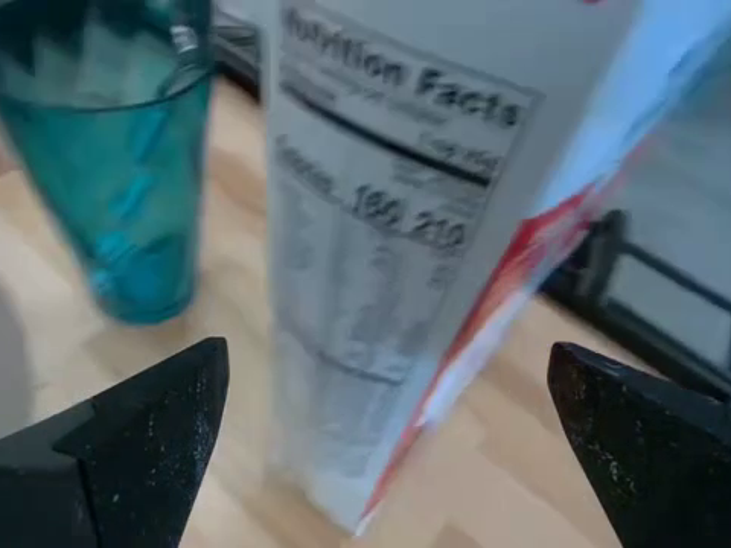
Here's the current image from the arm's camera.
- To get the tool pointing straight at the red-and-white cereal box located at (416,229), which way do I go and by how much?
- right 0.2 centimetres / up 3.2 centimetres
